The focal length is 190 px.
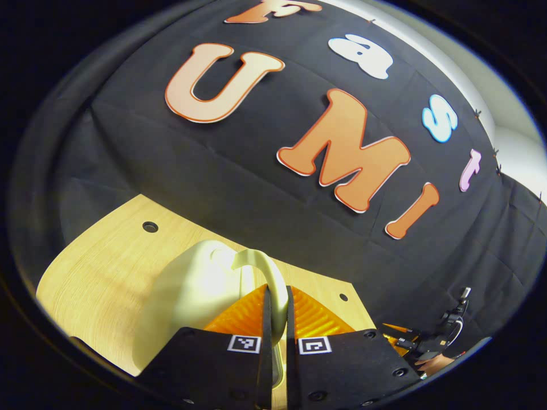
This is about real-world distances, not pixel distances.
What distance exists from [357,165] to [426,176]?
339 mm

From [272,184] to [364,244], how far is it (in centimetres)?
49.6

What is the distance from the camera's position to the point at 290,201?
2.064 ft

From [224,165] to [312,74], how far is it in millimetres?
438

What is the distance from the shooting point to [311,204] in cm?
62.8

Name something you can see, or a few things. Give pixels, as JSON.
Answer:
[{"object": "lid", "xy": [223, 259]}]

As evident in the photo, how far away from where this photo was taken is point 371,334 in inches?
2.25

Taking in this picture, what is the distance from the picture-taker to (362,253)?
73.0cm

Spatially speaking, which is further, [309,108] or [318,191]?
[318,191]

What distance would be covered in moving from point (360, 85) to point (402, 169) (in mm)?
373

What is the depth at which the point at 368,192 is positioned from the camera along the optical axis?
0.586m

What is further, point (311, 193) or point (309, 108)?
point (311, 193)

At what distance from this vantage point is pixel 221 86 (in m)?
0.432

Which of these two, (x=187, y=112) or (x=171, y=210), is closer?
(x=187, y=112)

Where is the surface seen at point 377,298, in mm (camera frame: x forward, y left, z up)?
(905, -676, -697)

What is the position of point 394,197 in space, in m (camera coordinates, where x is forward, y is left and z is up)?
(0.593, -0.462, 0.036)

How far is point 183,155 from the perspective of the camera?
1.828ft

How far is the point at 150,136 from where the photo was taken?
512 millimetres
